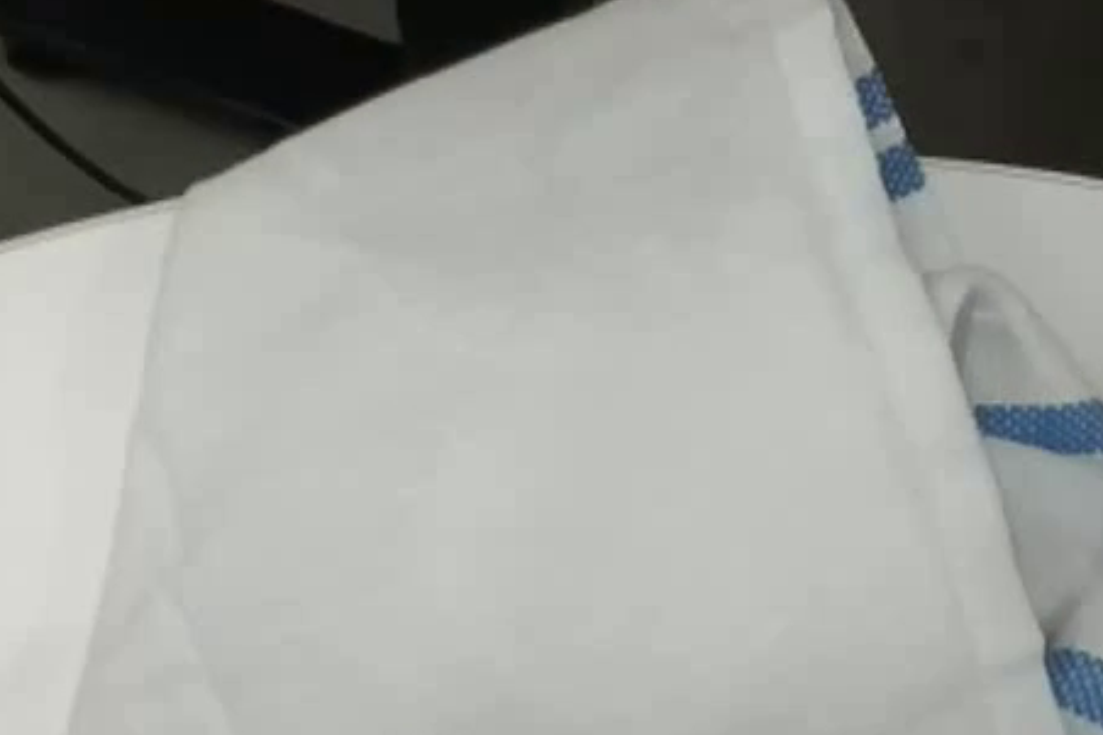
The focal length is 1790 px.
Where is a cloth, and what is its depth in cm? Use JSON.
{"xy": [564, 511], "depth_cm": 31.7}
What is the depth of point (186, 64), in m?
1.031
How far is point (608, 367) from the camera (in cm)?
32.1
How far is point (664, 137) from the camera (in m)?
0.325
